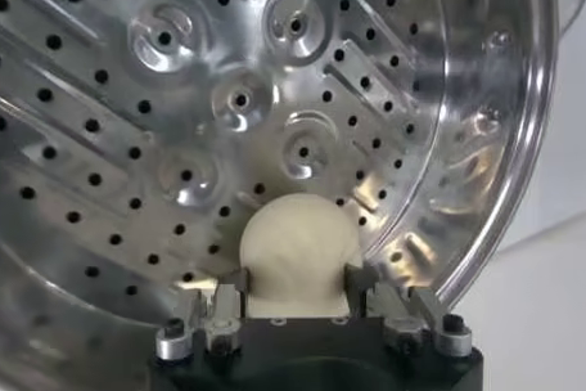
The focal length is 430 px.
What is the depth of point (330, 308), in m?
0.232
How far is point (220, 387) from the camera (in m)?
0.133
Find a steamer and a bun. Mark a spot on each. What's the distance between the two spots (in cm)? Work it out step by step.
Steamer: at (95, 130), depth ≈ 21.2 cm
Bun: at (300, 252), depth ≈ 23.4 cm
Gap across the image ≈ 12.2 cm
Depth gap = 23.4 - 21.2 = 2.2 cm
Total distance = √(gap across the image² + depth gap²) = √(12.2² + 2.2²) = 12.4 cm
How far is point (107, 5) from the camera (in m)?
0.197
